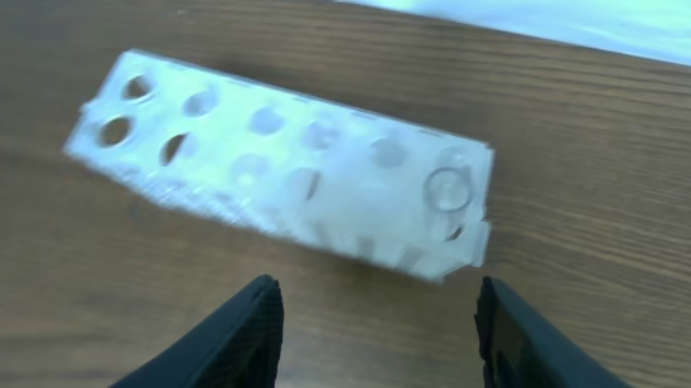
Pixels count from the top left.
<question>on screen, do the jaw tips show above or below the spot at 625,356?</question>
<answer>above</answer>
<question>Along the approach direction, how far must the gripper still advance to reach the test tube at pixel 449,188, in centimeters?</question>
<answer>8.4</answer>
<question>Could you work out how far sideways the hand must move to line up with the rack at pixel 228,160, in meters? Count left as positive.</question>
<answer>0.073</answer>
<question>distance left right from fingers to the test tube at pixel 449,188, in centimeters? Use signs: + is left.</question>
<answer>-2.5</answer>
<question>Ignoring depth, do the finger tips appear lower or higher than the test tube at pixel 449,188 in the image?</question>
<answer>lower</answer>
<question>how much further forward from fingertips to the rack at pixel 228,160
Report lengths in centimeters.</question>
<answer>8.5</answer>
